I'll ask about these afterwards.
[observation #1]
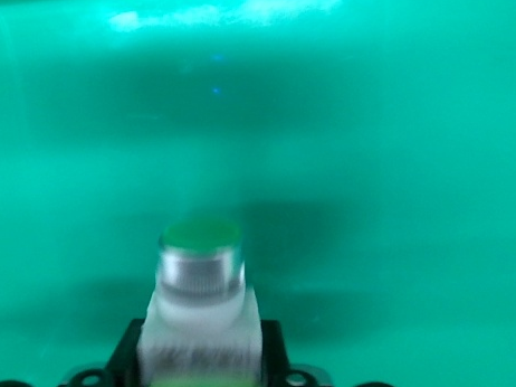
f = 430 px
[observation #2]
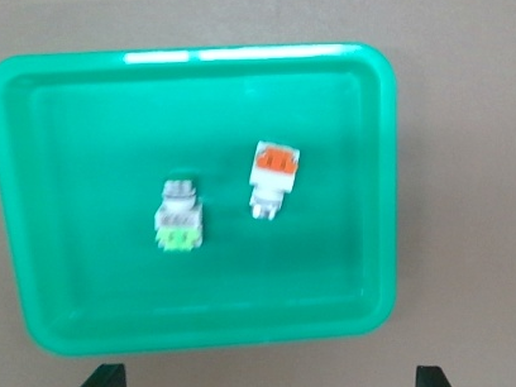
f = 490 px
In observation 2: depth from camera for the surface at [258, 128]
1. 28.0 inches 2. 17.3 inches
2.
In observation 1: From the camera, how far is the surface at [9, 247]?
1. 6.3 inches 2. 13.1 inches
1.
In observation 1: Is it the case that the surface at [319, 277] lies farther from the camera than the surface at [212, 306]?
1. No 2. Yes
2.
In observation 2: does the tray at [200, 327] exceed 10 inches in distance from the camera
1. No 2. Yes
2.
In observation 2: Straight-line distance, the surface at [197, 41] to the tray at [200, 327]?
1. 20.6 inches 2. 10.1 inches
2.
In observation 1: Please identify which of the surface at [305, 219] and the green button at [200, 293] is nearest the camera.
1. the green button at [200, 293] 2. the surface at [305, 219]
1.
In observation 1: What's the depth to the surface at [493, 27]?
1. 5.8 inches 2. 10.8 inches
1.
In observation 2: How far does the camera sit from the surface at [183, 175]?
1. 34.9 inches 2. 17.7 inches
2.
